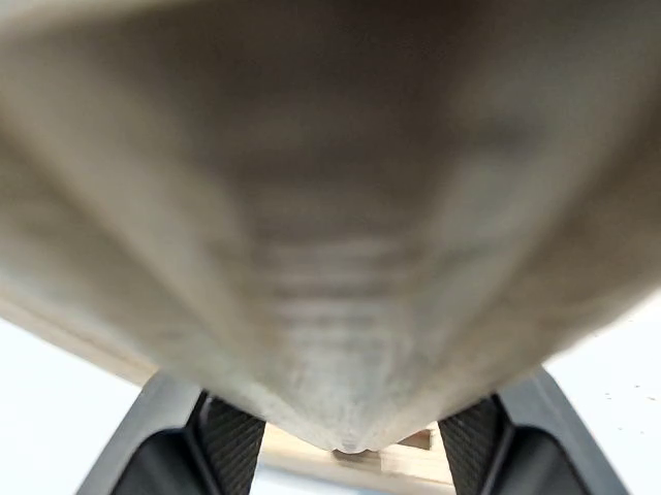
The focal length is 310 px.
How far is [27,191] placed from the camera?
3.9 cm

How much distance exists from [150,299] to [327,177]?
3.5 centimetres

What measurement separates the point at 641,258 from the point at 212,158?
56 millimetres

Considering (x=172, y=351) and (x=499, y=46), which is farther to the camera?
(x=172, y=351)

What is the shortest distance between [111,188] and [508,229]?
4.9 cm

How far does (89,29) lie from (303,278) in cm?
3.4

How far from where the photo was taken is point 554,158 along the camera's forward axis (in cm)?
3.5

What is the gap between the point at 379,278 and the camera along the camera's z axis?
0.142ft

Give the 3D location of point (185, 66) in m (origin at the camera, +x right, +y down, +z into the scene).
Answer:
(-0.015, -0.020, 0.031)

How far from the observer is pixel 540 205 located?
37mm

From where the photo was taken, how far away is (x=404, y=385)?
0.058m

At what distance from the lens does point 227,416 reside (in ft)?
0.204

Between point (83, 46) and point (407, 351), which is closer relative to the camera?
point (83, 46)

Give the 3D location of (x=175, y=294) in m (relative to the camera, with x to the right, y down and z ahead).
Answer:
(-0.025, 0.004, 0.048)

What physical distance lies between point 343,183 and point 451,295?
0.022 m

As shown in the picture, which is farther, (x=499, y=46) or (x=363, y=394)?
(x=363, y=394)

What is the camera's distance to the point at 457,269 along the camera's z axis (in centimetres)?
4.2

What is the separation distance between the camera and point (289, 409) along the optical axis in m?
0.067

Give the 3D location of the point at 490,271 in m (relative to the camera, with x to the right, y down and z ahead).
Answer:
(0.020, 0.001, 0.042)

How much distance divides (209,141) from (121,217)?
0.056 feet

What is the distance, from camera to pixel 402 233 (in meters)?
0.039
